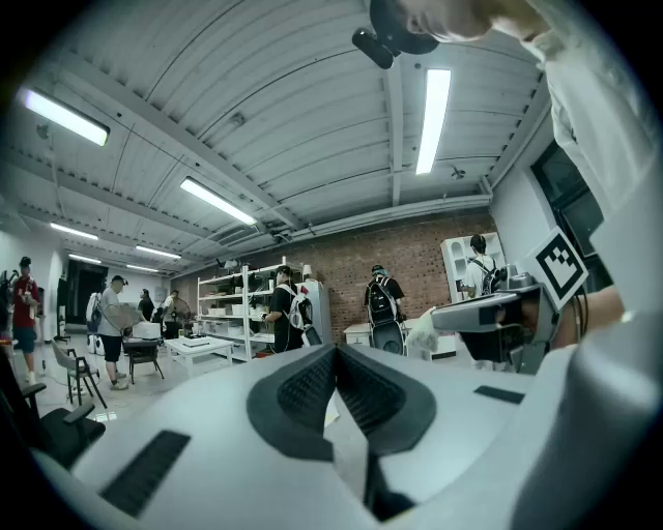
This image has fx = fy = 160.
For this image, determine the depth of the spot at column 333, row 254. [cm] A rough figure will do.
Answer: 303 cm
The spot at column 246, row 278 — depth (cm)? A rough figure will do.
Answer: 282 cm
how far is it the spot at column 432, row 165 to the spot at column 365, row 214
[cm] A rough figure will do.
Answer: 126 cm
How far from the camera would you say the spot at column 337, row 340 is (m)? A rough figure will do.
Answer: 2.72 m
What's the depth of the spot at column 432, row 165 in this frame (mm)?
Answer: 1403 mm
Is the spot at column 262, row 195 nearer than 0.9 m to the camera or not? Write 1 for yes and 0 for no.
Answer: 0
